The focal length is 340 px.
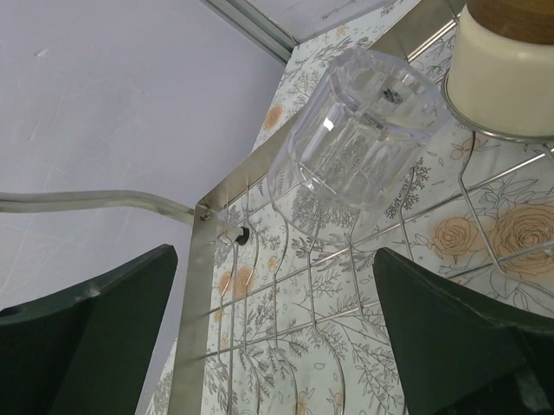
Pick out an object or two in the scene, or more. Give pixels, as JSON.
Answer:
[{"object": "clear glass", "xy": [355, 147]}]

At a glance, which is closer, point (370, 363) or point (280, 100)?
point (370, 363)

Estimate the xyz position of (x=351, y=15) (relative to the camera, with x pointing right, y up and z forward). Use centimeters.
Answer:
(9.3, 25.1, 42.5)

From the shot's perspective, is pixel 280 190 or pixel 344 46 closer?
pixel 280 190

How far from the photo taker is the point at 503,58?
13.4cm

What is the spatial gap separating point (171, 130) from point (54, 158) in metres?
0.15

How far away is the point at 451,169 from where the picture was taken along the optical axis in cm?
23.7

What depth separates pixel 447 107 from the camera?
17.5 cm

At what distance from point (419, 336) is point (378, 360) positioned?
0.14m

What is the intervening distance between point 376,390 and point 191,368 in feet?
0.53

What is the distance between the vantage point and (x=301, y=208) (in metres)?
0.20

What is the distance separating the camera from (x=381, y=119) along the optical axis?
0.520 feet

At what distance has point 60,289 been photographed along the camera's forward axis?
42.2cm

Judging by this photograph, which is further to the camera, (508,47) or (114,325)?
(508,47)

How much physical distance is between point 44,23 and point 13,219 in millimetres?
230

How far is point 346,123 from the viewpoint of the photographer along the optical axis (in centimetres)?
16.4

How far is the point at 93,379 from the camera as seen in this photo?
0.285 ft

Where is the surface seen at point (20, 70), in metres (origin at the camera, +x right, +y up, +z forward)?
(-0.294, 0.161, 0.378)
